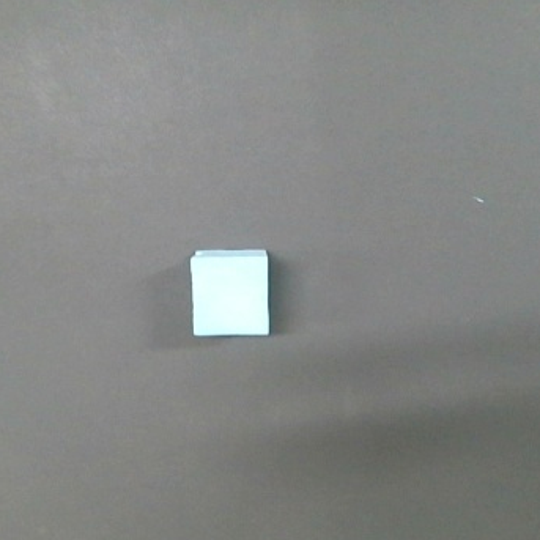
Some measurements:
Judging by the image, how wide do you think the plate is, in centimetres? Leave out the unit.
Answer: no plate in view
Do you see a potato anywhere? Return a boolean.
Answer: false
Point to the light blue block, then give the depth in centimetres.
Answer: (232,293), 47.7 centimetres
